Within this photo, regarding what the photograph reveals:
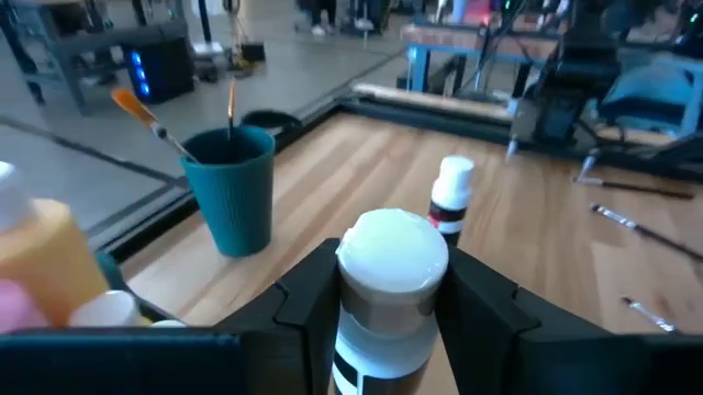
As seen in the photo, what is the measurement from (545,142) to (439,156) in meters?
0.165

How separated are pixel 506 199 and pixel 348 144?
247 mm

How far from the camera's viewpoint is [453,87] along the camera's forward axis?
2.684 m

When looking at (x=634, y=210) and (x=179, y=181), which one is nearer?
(x=634, y=210)

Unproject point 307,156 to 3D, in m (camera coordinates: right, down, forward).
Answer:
(-0.069, -0.065, 0.524)

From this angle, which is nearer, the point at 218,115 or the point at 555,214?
the point at 555,214

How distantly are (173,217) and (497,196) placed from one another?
0.379 metres

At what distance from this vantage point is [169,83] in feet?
10.527

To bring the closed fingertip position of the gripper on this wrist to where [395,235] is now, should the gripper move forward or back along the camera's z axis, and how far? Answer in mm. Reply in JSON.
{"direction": "back", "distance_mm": 20}

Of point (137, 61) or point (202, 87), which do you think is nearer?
point (137, 61)

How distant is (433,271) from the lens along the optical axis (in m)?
0.084

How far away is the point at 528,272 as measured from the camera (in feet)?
1.106

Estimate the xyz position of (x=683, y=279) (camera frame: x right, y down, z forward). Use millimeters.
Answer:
(314, 75, 335)

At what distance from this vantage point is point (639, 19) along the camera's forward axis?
370 millimetres

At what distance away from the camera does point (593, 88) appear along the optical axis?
0.478 m

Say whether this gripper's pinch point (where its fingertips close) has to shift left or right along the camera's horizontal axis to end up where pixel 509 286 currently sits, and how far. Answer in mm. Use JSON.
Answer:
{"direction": "right", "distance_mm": 22}

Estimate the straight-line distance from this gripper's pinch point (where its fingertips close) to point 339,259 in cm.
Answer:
2.6

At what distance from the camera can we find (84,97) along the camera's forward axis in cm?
312.4

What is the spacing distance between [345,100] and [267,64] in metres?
4.037

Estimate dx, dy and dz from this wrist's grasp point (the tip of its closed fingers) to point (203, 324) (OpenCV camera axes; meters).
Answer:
(-0.129, 0.079, 0.171)

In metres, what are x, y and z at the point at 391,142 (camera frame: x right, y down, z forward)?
(0.061, -0.094, 0.572)

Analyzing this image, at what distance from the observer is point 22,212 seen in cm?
15.5

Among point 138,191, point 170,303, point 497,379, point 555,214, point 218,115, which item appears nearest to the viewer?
point 497,379

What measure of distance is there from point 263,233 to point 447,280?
27.8cm

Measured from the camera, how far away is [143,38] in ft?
9.813

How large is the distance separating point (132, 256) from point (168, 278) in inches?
2.10

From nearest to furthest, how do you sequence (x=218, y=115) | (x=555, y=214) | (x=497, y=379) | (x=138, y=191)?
(x=497, y=379), (x=555, y=214), (x=138, y=191), (x=218, y=115)
